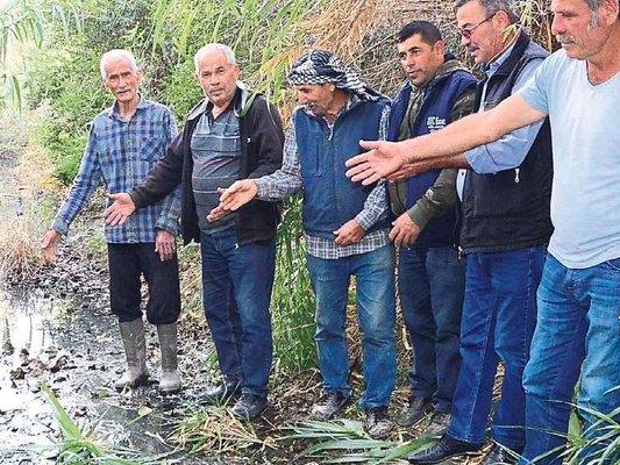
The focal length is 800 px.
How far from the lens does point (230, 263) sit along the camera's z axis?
4.09 m

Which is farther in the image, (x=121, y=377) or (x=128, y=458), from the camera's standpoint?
(x=121, y=377)

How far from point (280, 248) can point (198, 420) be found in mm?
1146

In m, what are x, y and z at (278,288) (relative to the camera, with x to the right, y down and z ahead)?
(-0.19, 0.33, 4.71)

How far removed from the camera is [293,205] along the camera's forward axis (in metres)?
4.42

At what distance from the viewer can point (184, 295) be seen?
677 centimetres

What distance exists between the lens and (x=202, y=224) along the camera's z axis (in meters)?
4.13

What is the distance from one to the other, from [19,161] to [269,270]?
15.9m

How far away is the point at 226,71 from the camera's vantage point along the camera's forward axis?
3.93 metres

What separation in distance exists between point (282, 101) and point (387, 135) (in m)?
1.34

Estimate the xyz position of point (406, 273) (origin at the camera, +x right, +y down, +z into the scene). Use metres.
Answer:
(0.45, 0.19, 3.79)

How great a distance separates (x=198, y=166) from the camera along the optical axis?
160 inches

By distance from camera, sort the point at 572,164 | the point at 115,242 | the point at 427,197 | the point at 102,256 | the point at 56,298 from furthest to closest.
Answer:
1. the point at 102,256
2. the point at 56,298
3. the point at 115,242
4. the point at 427,197
5. the point at 572,164

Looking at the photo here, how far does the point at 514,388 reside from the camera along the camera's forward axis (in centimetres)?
307

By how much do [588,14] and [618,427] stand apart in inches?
46.4

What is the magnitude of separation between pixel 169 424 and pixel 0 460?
846mm

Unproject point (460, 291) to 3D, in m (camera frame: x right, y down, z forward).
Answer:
(0.65, 0.26, 3.51)

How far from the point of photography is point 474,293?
10.3 feet

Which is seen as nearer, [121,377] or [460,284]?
[460,284]

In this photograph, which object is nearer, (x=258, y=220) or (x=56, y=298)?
(x=258, y=220)

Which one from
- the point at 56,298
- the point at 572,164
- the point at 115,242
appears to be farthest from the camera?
the point at 56,298

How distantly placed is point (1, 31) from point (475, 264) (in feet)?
9.90

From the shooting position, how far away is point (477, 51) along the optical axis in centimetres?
310
